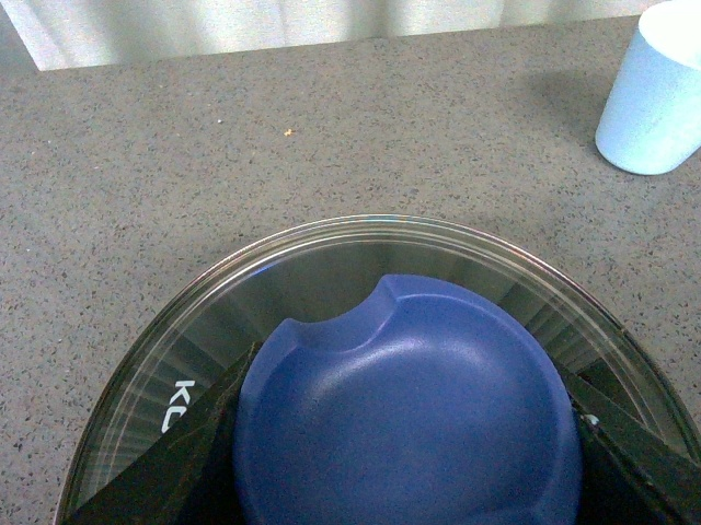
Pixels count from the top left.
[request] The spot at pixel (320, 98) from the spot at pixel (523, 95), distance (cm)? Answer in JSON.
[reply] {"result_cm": 16.0}
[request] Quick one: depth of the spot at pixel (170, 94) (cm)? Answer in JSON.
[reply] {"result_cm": 35.7}
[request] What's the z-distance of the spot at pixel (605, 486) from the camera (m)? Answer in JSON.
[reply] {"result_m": 0.069}
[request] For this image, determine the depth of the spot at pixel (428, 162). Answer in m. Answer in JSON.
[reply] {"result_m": 0.301}
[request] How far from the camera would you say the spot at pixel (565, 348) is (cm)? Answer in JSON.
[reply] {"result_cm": 13.2}
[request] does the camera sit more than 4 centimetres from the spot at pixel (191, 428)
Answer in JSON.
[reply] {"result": true}
